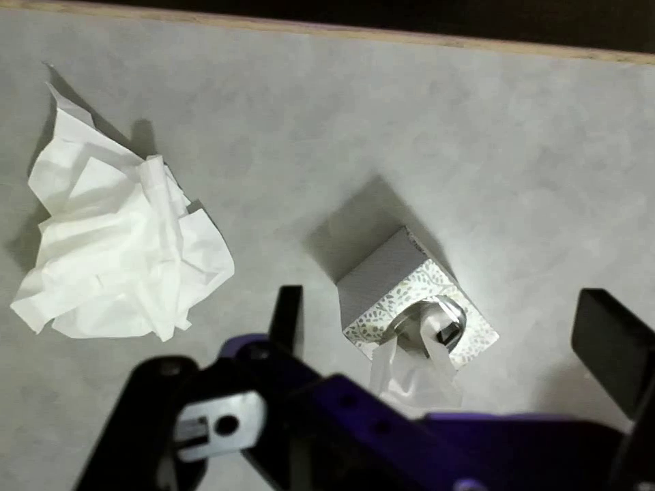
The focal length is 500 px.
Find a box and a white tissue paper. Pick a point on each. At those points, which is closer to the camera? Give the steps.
Box: pixel (399, 275), depth ≈ 48.7 cm
White tissue paper: pixel (135, 261), depth ≈ 53.9 cm
Comparison: 48.7 < 53.9
Answer: box
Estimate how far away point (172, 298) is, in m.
0.556
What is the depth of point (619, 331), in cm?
13.4
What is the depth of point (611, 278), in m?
0.628
